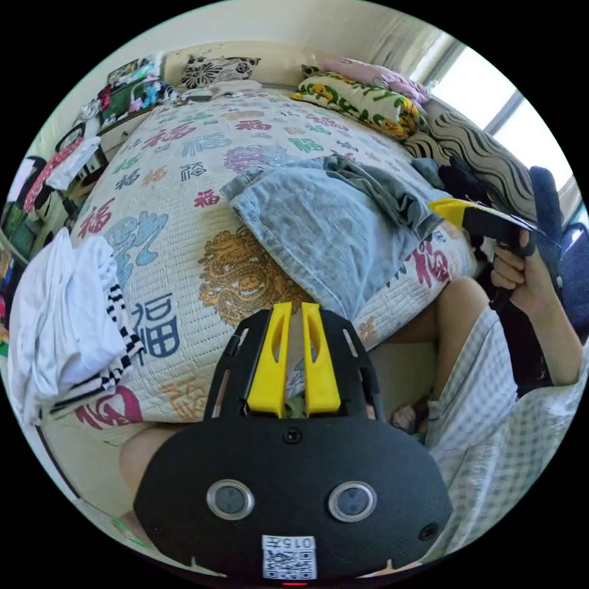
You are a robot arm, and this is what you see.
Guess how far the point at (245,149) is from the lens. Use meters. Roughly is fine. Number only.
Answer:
0.38
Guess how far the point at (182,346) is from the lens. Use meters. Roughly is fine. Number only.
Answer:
0.20
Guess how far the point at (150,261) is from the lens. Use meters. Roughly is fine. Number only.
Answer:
0.24
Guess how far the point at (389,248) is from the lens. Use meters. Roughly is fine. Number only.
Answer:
0.31
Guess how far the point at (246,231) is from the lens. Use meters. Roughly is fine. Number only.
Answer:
0.29
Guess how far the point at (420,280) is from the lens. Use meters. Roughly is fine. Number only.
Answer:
0.35
